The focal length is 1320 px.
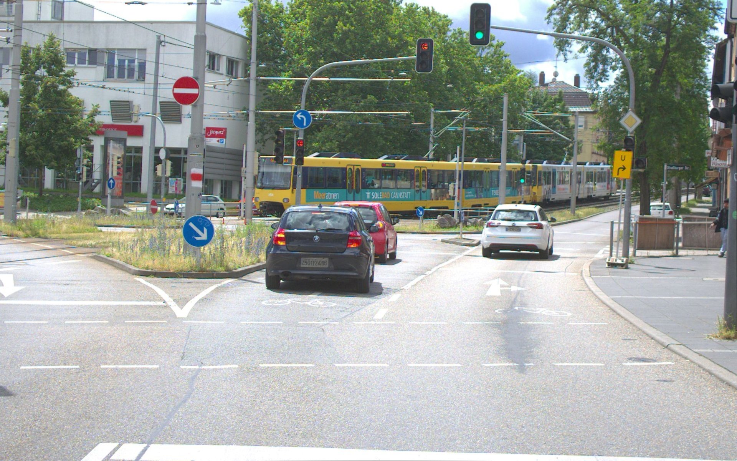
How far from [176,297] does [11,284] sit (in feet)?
10.6

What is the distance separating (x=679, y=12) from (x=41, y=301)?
42.2m

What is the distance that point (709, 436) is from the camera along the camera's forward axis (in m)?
8.87

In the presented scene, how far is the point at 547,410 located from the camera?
32.5 feet

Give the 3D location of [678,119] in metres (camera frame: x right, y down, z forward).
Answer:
(13.48, -4.56, 56.81)

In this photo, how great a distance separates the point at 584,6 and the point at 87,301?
43892mm

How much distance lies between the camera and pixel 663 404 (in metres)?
10.4

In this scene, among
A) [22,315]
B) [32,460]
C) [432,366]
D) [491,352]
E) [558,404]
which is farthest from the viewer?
[22,315]

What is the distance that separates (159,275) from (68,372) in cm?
1262

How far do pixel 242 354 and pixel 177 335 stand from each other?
63.3 inches

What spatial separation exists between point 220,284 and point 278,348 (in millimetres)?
8730

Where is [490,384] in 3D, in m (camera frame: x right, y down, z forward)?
(1.06, 1.34, 11.14)

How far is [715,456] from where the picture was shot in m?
8.22

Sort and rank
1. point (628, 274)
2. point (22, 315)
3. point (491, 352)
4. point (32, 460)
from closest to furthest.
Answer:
point (32, 460) < point (491, 352) < point (22, 315) < point (628, 274)

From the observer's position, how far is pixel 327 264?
2090 cm

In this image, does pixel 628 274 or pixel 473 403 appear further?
pixel 628 274

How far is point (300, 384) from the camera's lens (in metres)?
10.8

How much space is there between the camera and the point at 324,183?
70872 mm

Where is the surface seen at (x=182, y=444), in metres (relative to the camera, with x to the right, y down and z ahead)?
(-1.14, 1.35, 8.18)

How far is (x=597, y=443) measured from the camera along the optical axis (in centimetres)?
858

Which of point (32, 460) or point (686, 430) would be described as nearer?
point (32, 460)

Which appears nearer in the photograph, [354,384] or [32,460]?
[32,460]

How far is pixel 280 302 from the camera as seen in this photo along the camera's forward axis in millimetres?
19011
